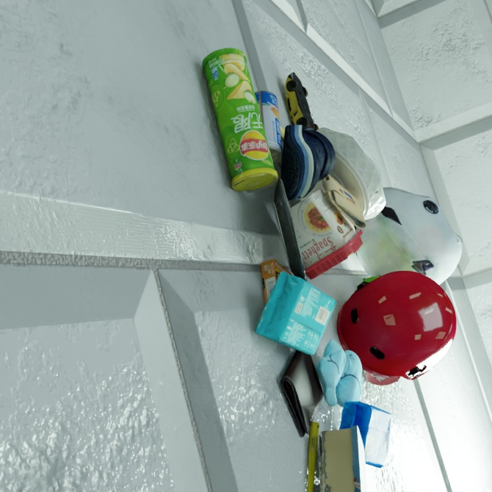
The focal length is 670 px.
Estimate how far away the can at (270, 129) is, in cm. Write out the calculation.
Edges: (261, 90), (279, 165)
Actual size parallel to the image plane ≈ 13.1 cm
Size in the image = √((279 - 261)² + (165 - 90)²) = 77 px
Depth = focal length × actual size / size in the image = 670 × 13.1 / 77 = 114.0 cm
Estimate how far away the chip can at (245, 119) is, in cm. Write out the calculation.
Edges: (222, 48), (257, 189)
Actual size parallel to the image plane ≈ 22.2 cm
Size in the image = √((257 - 222)² + (189 - 48)²) = 145 px
Depth = focal length × actual size / size in the image = 670 × 22.2 / 145 = 102.6 cm
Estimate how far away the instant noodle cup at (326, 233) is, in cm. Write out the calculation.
Edges: (300, 200), (342, 261)
Actual size parallel to the image plane ≈ 12.9 cm
Size in the image = √((342 - 300)² + (261 - 200)²) = 74 px
Depth = focal length × actual size / size in the image = 670 × 12.9 / 74 = 116.8 cm
